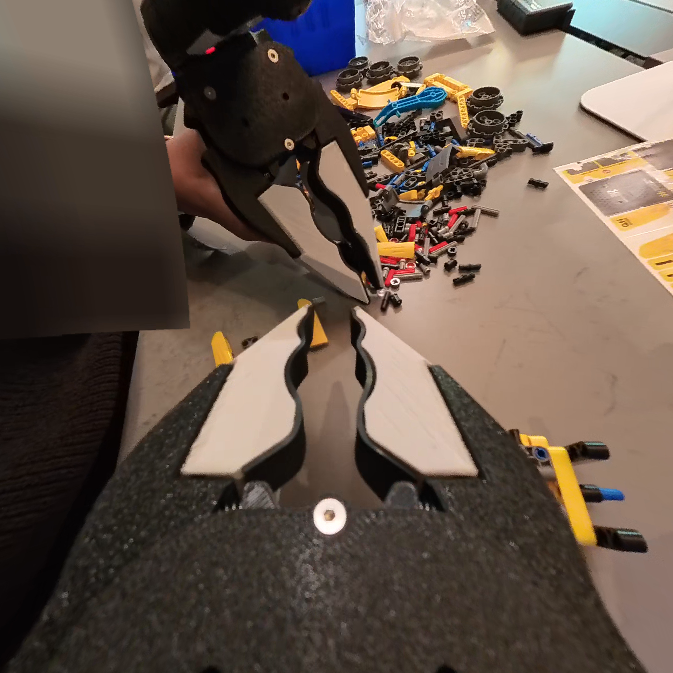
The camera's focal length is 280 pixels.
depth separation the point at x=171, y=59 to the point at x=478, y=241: 9.8 centimeters.
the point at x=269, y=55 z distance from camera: 15.4 centimeters.
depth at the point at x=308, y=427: 18.7 centimeters.
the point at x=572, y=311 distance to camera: 19.4 centimeters.
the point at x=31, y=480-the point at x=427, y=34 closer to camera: The point at x=31, y=480.
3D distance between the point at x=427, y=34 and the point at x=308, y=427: 57.2 centimeters.
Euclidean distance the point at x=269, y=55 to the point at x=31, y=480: 25.9 centimeters.
